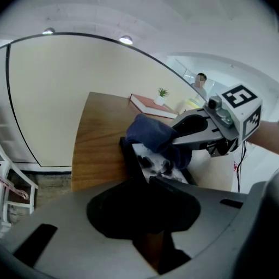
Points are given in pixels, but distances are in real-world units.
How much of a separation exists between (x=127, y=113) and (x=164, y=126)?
0.598 ft

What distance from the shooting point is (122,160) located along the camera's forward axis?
0.133m

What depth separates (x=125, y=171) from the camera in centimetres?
12.0

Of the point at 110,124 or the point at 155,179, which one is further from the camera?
the point at 110,124

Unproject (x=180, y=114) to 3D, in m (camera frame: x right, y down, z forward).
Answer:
(0.323, -0.202, 0.597)

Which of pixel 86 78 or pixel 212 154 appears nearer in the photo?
pixel 212 154

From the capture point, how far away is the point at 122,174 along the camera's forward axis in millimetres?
115

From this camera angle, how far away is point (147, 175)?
0.120 metres

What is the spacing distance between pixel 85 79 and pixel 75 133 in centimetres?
32.4

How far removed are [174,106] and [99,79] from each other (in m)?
0.567

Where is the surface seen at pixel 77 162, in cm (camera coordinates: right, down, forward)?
(-9.1, 3.4, 10.1)

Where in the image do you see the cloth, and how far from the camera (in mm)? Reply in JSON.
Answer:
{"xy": [151, 136], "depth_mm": 116}

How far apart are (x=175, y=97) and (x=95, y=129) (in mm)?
620

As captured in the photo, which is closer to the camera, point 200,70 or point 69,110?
point 69,110

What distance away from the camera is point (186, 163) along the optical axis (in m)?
0.142

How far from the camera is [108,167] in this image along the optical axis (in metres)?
0.116

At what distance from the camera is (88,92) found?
33.5 centimetres

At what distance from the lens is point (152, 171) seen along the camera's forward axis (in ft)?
0.418
